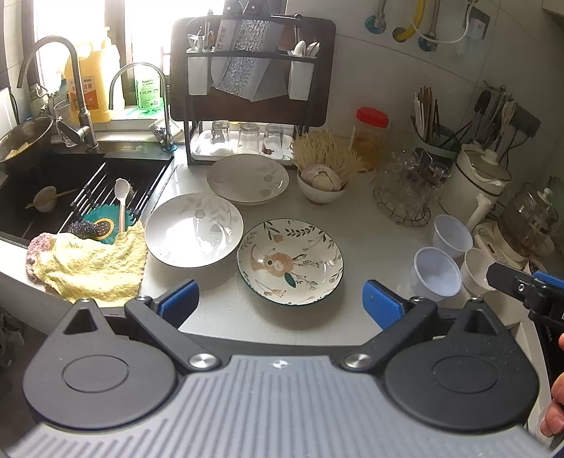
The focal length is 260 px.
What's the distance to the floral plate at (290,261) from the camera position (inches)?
18.2

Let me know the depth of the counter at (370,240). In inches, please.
21.2

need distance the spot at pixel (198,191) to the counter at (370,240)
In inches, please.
15.4

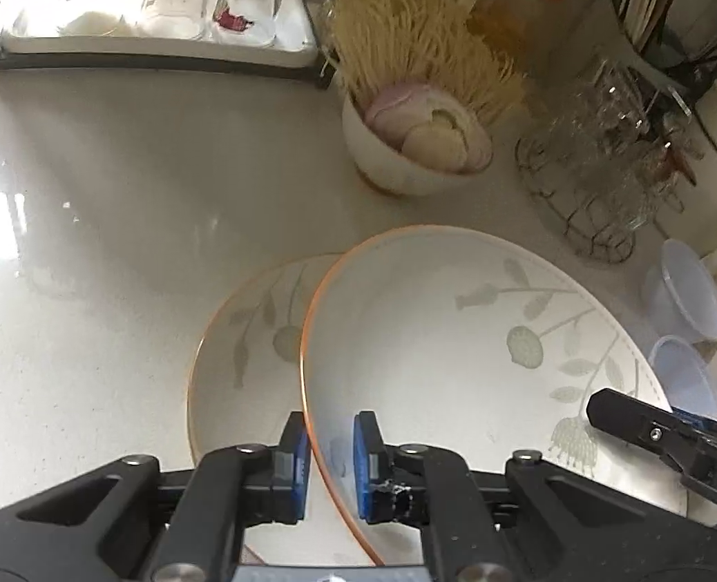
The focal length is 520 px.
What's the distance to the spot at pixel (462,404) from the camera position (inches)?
8.3

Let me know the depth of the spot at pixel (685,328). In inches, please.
16.9

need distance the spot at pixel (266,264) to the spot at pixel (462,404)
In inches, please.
6.3

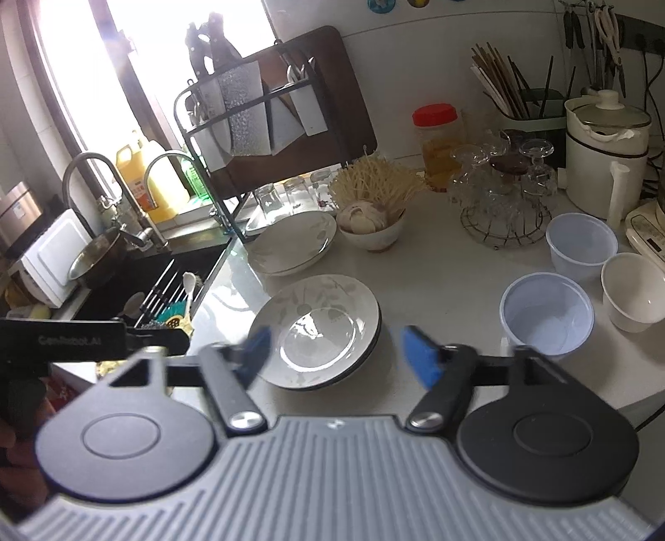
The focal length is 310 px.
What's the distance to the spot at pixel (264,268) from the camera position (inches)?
22.4

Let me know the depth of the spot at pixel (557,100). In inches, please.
17.8

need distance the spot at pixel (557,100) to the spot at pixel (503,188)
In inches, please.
12.4

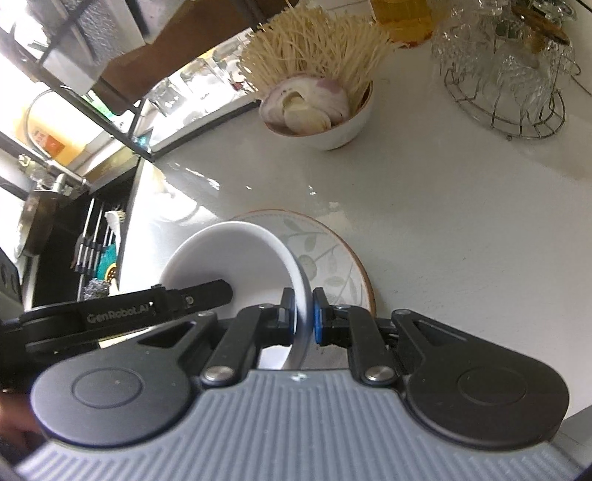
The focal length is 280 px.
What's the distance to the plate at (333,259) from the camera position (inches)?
8.1

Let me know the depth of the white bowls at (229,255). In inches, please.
6.9

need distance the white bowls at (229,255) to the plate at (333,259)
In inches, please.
3.0

